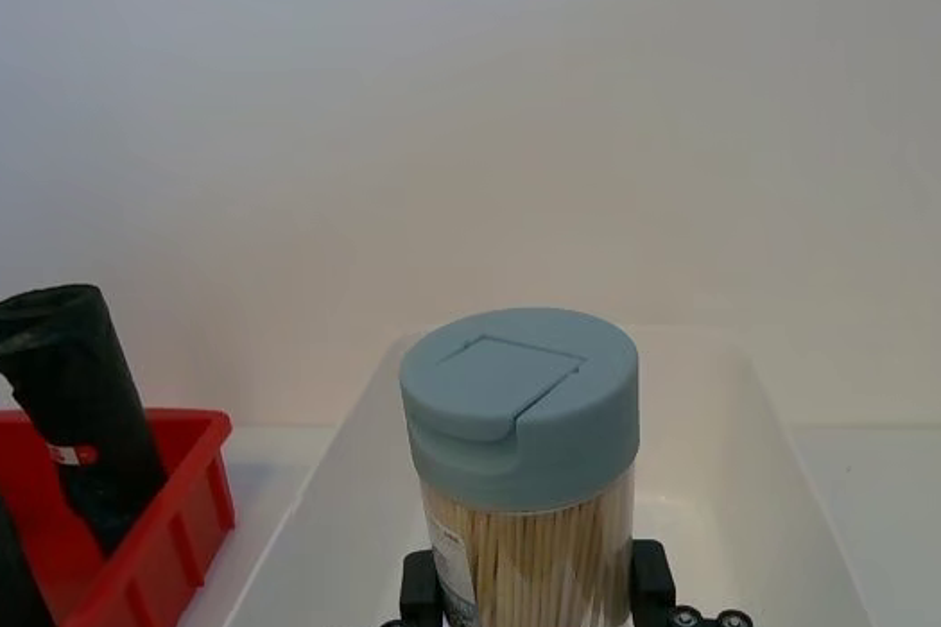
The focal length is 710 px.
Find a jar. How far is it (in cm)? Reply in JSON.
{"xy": [518, 396], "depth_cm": 11.5}
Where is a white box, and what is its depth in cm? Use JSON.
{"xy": [726, 497], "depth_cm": 36.5}
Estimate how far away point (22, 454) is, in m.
0.417
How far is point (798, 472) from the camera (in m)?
0.268
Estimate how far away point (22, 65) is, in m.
0.413
